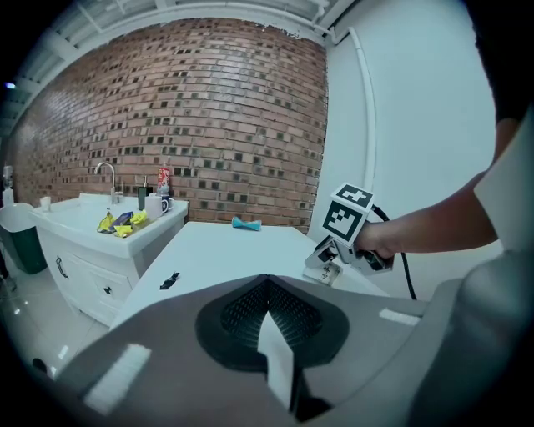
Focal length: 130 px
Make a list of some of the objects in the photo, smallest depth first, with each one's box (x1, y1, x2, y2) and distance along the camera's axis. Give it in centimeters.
- white cup: [145, 193, 163, 219], 46.1 cm
- blue plastic object: [232, 217, 261, 231], 58.4 cm

